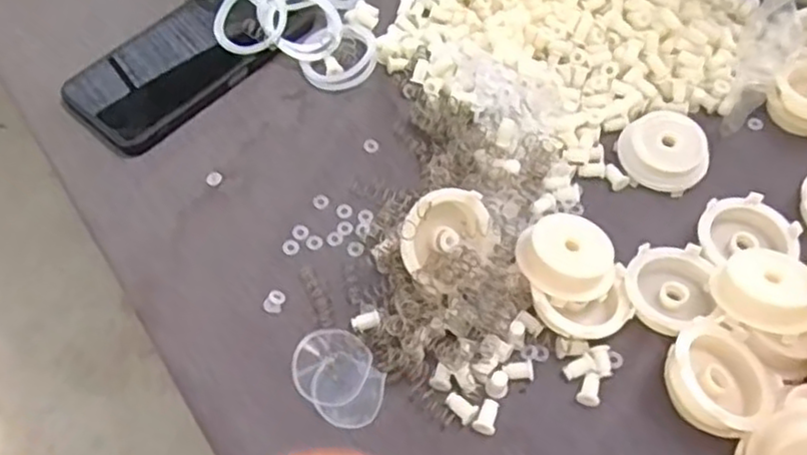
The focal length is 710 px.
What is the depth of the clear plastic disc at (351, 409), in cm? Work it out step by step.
Edge pixels: (313, 379), (386, 379)
True size ≈ 3.7 cm
Apparent size = 386 − 313 = 73 px
Depth = focal length × true size / apparent size = 710 × 3.7 / 73 = 36.0 cm
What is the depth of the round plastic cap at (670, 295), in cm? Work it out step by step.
Edge pixels: (671, 247), (671, 336)
True size ≈ 4.7 cm
Apparent size = 336 − 247 = 89 px
Depth = focal length × true size / apparent size = 710 × 4.7 / 89 = 37.5 cm
